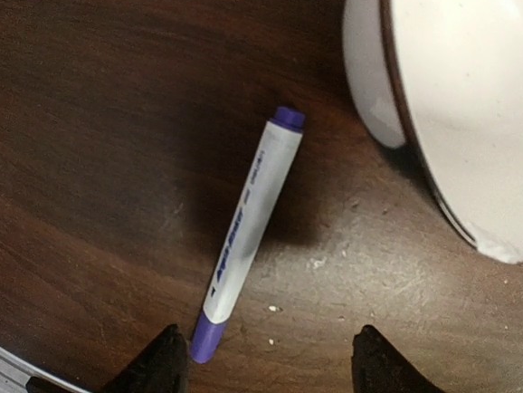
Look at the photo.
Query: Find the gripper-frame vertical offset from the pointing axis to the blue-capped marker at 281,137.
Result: 5.8 cm up
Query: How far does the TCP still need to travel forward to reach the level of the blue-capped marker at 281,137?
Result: 4.0 cm
